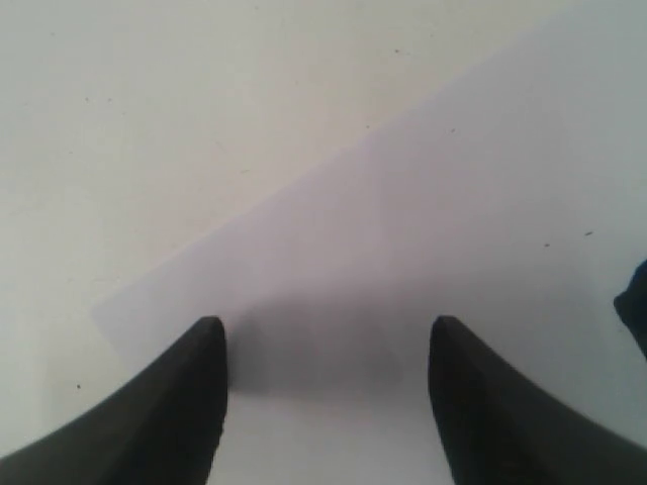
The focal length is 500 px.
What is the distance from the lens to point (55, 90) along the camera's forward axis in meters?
0.127

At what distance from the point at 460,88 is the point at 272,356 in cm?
9.0

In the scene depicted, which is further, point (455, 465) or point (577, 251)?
point (577, 251)

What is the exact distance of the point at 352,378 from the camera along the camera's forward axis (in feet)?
0.433

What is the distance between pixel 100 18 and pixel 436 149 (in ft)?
0.312

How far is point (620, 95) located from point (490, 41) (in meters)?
0.042

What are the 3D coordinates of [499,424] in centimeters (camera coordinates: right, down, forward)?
(3.1, 3.5, 8.7)

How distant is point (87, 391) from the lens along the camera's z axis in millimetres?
123

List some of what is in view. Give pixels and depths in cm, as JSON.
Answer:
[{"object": "white table", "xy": [152, 122], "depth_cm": 12.9}, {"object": "white paper sheet", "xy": [426, 232], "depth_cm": 13.8}]

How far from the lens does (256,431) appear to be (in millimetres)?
128

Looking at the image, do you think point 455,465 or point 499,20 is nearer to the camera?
point 455,465

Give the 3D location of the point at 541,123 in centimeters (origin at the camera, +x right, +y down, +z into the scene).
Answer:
(6.4, -2.8, 14.5)

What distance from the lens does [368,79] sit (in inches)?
5.43

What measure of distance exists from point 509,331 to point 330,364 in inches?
2.00

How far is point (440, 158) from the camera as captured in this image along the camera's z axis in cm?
13.9

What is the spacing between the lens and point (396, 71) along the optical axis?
0.139m

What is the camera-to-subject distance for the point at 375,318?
13.4cm

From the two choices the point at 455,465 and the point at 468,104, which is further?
the point at 468,104
